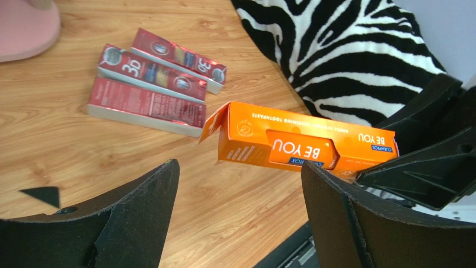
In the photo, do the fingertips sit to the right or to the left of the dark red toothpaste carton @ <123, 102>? Right
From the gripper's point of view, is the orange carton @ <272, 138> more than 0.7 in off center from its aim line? Yes
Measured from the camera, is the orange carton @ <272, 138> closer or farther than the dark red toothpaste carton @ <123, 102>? Closer
